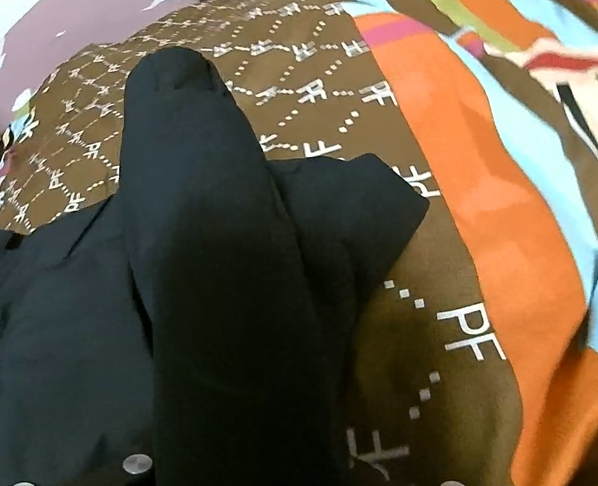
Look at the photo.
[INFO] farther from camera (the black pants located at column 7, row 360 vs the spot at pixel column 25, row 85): the spot at pixel column 25, row 85
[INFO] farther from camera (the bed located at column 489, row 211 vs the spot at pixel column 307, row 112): the spot at pixel column 307, row 112
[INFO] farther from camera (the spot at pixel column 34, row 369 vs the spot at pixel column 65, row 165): the spot at pixel column 65, row 165
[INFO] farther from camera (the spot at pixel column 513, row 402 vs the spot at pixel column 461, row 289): the spot at pixel column 461, row 289
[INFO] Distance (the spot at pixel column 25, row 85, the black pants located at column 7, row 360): 53 inches
